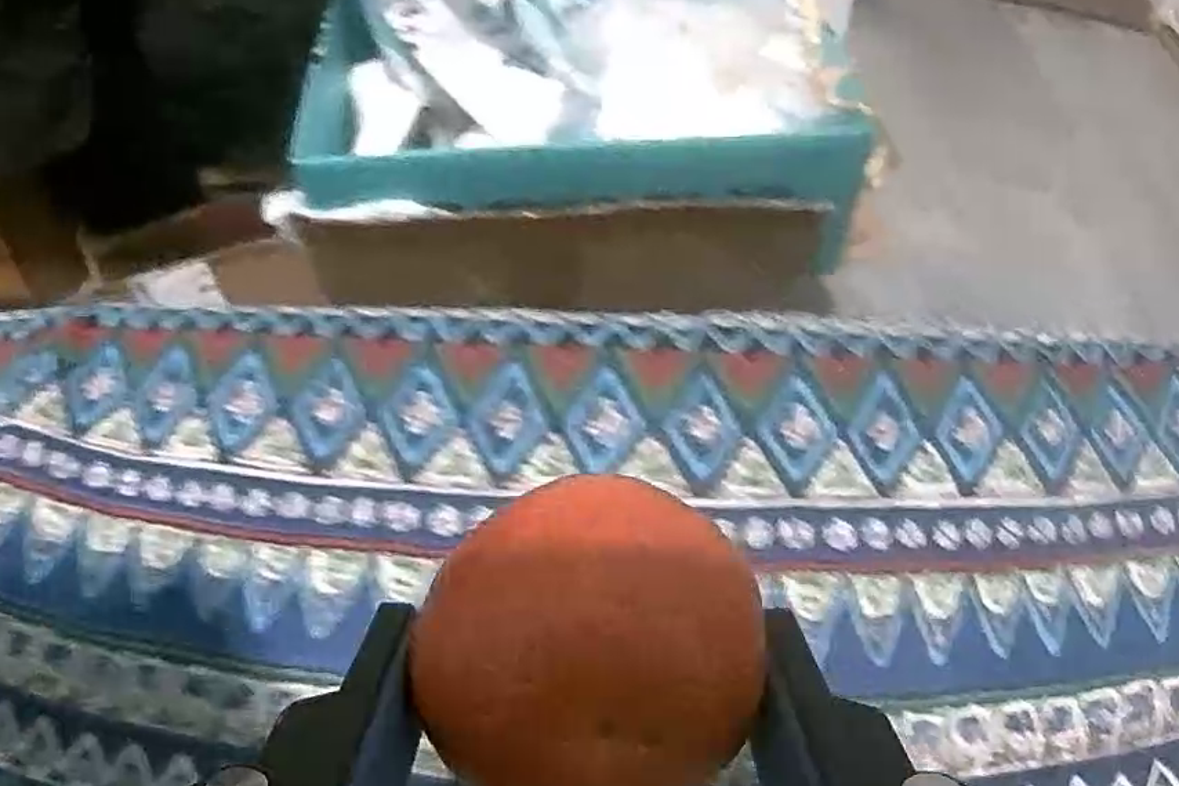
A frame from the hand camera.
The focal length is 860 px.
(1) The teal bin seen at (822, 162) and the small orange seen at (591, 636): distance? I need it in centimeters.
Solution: ~45.0 cm
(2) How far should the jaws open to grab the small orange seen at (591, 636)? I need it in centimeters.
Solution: About 4.3 cm.
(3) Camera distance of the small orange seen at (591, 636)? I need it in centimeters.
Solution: Maybe 9.2 cm.
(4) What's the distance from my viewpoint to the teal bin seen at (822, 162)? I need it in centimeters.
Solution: About 48.1 cm.
